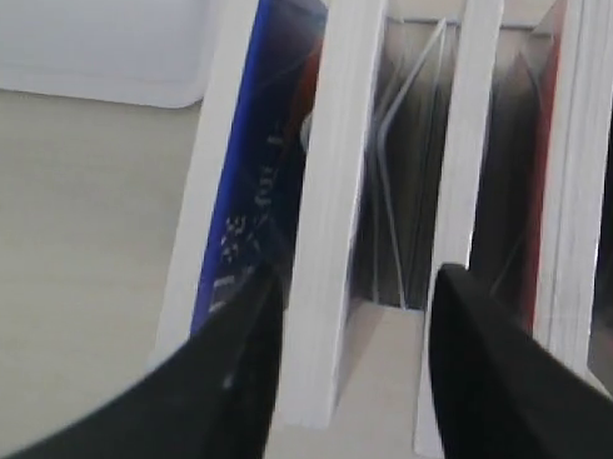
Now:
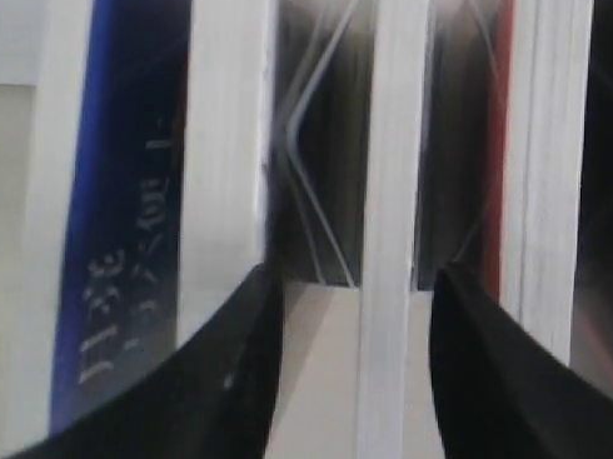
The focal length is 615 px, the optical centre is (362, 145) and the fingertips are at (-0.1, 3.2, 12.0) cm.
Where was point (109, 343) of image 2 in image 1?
[228, 288]
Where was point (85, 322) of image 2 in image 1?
[218, 263]
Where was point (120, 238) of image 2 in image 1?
[245, 207]
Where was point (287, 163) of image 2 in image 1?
[375, 166]
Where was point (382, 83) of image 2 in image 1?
[456, 109]
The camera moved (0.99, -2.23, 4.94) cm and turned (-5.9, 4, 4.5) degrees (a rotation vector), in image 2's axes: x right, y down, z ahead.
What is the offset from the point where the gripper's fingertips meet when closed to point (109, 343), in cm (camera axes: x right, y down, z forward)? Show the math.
Match in image 1: (228, 288)
Lens distortion: small
Corrected for the turn = (228, 288) rotated by (5.9, -4, -4.5) degrees = (195, 236)
Shift in y = 236 - 343 = -107 px
Pixels from centre = 236 - 145 = 91 px
Depth = (focal length * move down - pixels from centre * move ahead) / shift = (615 * (-2.23) - 91 * 4.94) / (-107) = (-1371.45 - 449.54) / (-107) = -1820.99 / (-107) = 17.0 cm
Right of the camera = (x - centre x) * depth / focal length = (109 - 362) * 17.0 / 615 = -7.0 cm
Down from the camera = (y - centre y) * depth / focal length = (343 - 145) * 17.0 / 615 = 5.5 cm
Offset = (right, down, depth) - fingertips = (-7.0, 5.5, 17.0) - (-0.1, 3.2, 12.0) = (-6.9, 2.3, 5.0) cm
If I closed now, would that point be between the fingertips? no
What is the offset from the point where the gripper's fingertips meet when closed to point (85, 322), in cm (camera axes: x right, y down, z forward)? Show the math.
Match in image 1: (218, 263)
Lens distortion: small
Corrected for the turn = (218, 263) rotated by (5.9, -4, -4.5) degrees = (182, 213)
Shift in y = 213 - 322 = -109 px
Pixels from centre = 213 - 145 = 68 px
Depth = (focal length * move down - pixels from centre * move ahead) / shift = (615 * (-2.23) - 68 * 4.94) / (-109) = (-1371.45 - 335.92) / (-109) = -1707.37 / (-109) = 15.7 cm
Right of the camera = (x - centre x) * depth / focal length = (85 - 362) * 15.7 / 615 = -7.1 cm
Down from the camera = (y - centre y) * depth / focal length = (322 - 145) * 15.7 / 615 = 4.5 cm
Offset = (right, down, depth) - fingertips = (-7.1, 4.5, 15.7) - (-0.1, 3.2, 12.0) = (-7.0, 1.3, 3.7) cm
If I closed now, would that point be between the fingertips? no
